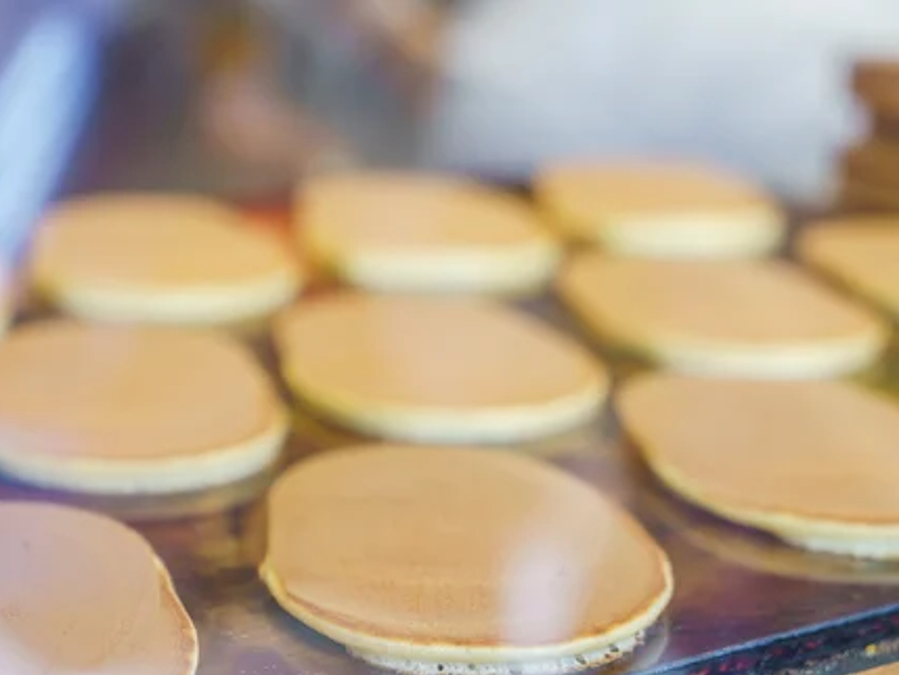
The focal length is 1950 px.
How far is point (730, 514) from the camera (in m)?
0.498
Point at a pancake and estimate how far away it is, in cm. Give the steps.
Location: (462, 560)
Endpoints: (269, 531), (667, 594)
Span in pixels = sqrt((667 - 269)^2 + (594 - 531)^2) = 403 px
Real span ≈ 9.5 cm
Depth = focal length * real span / span in pixels = 1950 * 9.5 / 403 = 46.0 cm
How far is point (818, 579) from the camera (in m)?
0.476
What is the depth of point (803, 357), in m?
0.606
